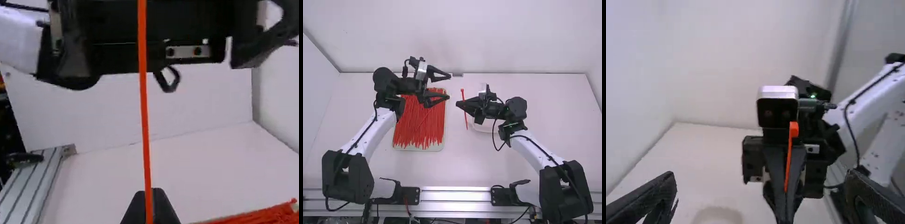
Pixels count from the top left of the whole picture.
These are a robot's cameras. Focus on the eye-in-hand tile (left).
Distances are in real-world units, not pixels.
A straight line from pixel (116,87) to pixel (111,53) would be 66 centimeters long.
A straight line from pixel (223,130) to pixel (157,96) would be 25 centimeters long.
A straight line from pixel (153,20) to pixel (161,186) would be 54 centimeters long.
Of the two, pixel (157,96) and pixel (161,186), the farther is pixel (157,96).
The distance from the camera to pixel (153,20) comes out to 17 centimeters.
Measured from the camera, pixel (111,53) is 17 centimeters away.
